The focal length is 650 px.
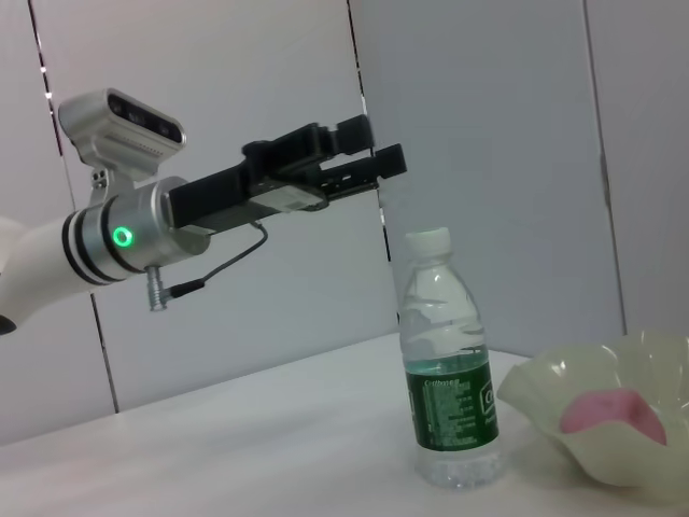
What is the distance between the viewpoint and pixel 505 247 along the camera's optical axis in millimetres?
731

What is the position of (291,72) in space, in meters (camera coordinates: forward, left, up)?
(0.888, 0.082, 0.254)

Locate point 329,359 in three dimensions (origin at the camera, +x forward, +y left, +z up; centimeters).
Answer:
(88.5, 2.9, -13.5)

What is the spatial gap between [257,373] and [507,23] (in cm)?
52.7

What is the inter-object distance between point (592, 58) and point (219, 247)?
49.9cm

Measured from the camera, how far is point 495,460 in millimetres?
460

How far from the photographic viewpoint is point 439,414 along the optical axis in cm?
44.4

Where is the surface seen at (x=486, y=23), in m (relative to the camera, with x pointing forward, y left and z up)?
(0.688, -0.141, 0.248)

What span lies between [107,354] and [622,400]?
60.6 cm

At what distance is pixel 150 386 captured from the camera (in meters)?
0.827

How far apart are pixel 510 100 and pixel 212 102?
15.04 inches

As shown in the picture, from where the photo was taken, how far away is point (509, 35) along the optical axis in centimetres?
66.1

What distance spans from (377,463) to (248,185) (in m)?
0.261

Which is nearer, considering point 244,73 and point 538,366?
point 538,366

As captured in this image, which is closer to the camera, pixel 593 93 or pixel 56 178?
pixel 593 93

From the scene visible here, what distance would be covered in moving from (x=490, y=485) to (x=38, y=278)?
0.343m

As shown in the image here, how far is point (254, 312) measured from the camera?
87.9 centimetres

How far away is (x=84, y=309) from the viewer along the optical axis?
0.787 meters

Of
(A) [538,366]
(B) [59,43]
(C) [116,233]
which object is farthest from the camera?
(B) [59,43]

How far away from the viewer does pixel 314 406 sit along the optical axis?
0.693 m

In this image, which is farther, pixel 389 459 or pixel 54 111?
pixel 54 111

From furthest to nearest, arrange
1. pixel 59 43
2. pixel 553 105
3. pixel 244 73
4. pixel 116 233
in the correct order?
pixel 244 73
pixel 59 43
pixel 553 105
pixel 116 233

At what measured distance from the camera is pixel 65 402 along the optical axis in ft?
2.566
